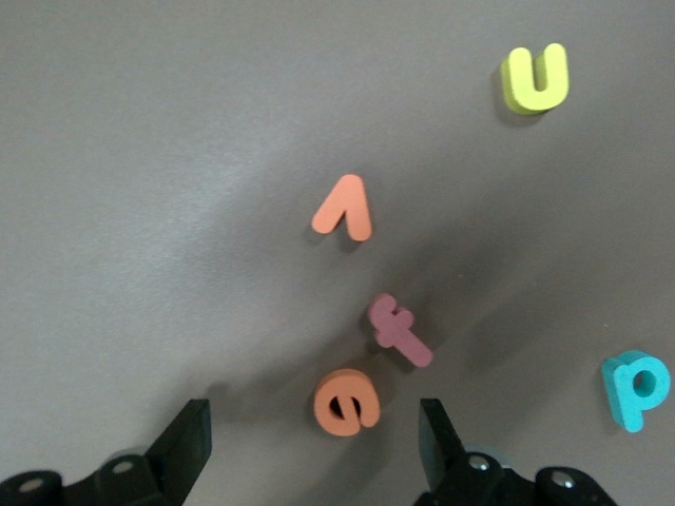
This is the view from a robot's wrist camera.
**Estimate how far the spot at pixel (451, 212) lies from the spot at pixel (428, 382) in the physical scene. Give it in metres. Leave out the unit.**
0.071

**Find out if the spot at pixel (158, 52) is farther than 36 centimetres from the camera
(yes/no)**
No

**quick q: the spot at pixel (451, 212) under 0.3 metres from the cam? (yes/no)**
Yes

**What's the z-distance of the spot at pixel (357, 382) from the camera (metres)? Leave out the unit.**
0.162

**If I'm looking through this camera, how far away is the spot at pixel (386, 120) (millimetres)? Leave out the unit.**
160

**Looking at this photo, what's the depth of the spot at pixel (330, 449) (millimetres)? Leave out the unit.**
171

